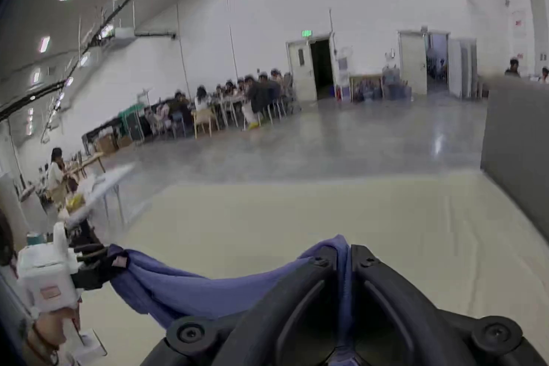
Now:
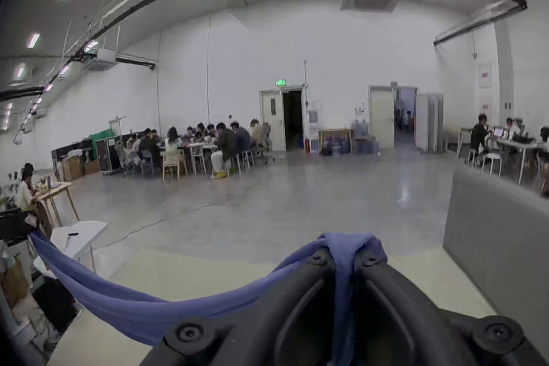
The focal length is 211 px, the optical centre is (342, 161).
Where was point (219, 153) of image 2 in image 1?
[250, 105]
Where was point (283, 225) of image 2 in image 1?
[316, 163]
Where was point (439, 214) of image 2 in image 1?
[474, 154]
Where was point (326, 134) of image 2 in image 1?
[357, 80]
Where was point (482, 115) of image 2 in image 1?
[514, 60]
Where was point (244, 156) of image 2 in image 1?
[274, 105]
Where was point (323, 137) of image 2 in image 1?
[354, 84]
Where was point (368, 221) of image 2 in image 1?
[402, 158]
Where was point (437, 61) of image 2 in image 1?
[468, 6]
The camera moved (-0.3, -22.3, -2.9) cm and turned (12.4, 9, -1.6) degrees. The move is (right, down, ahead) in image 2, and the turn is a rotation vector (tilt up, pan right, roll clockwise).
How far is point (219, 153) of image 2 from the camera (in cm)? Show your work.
Match in image 1: (250, 105)
Lens distortion: too large to triangulate
Depth ~ 403.8 cm
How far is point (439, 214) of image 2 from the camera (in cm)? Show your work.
Match in image 1: (474, 154)
Lens distortion: too large to triangulate
Depth ~ 253.0 cm
